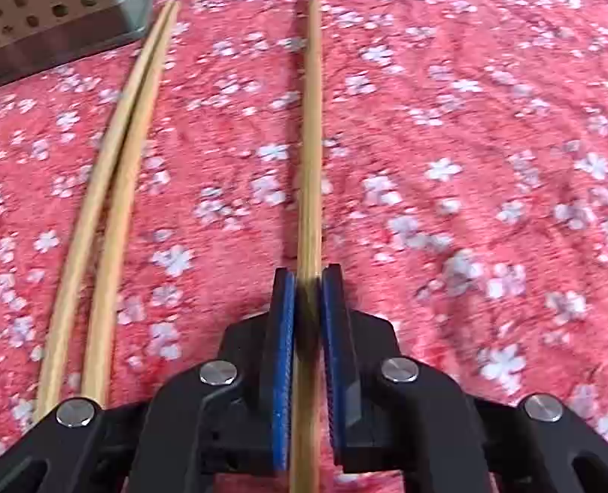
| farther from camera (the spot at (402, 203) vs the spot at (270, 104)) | The spot at (270, 104) |
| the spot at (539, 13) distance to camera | 18.2 centimetres |
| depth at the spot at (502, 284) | 12.7 centimetres |
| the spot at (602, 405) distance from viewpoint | 10.4 centimetres |
